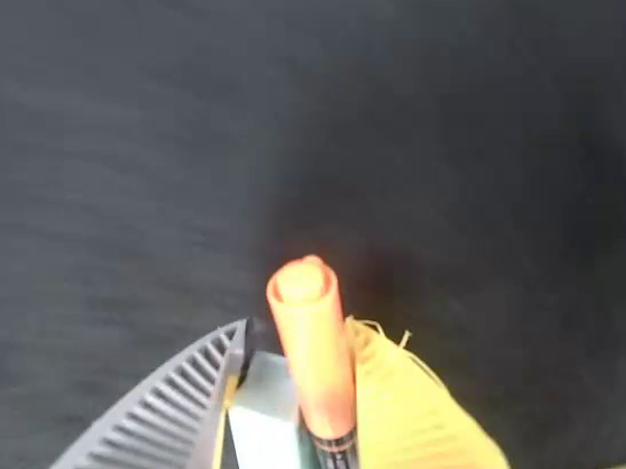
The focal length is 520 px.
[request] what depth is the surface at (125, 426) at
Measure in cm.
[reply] 9.1 cm from the camera.
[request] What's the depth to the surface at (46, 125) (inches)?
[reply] Depth: 5.2 in.
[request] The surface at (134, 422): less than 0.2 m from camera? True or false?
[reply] true
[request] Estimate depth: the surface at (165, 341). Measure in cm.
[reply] The surface at (165, 341) sits about 15.6 cm away.
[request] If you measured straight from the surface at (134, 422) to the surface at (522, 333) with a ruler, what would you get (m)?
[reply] roughly 0.114 m
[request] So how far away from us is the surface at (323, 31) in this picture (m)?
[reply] 0.125 m, roughly.
